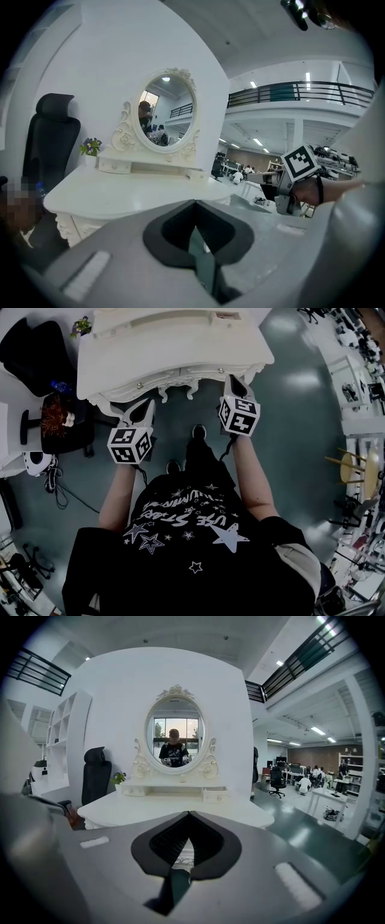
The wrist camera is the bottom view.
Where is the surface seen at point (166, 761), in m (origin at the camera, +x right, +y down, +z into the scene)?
(-0.195, -0.050, 0.671)

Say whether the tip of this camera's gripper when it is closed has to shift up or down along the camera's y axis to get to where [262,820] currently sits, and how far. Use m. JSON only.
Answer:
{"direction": "down", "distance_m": 0.177}

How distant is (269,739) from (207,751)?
433.7 cm

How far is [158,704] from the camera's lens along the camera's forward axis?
61.3cm

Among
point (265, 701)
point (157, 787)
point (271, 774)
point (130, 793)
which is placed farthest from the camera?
point (271, 774)

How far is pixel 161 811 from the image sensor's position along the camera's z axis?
0.404 m

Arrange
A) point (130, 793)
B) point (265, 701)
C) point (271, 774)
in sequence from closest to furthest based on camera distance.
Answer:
point (130, 793) < point (265, 701) < point (271, 774)

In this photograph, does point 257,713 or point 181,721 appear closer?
point 181,721

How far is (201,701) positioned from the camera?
614mm

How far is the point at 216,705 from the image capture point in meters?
0.631

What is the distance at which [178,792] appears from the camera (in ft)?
2.172

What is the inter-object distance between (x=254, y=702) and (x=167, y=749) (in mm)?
3027

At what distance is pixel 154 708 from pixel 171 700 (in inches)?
6.11

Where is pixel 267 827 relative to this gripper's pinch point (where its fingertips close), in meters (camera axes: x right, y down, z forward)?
(0.327, 0.201, 0.173)

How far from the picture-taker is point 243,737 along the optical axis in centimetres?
68.2

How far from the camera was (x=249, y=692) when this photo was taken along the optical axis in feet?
6.667

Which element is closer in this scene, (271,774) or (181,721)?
(181,721)

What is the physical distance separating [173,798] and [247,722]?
0.864 metres

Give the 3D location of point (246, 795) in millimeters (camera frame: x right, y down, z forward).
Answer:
(492, 252, 737)

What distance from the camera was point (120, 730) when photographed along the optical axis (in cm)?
63.7

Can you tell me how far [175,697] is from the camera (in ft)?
2.011

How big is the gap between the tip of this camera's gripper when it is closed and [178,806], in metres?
0.402

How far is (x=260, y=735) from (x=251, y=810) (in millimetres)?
4043

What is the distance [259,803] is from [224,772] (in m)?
2.324

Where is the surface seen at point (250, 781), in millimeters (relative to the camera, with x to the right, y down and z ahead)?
(516, 124, 727)

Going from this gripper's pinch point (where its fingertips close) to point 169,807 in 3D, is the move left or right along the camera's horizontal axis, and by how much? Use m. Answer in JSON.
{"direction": "left", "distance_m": 0.115}

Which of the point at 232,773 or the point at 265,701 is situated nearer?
the point at 232,773
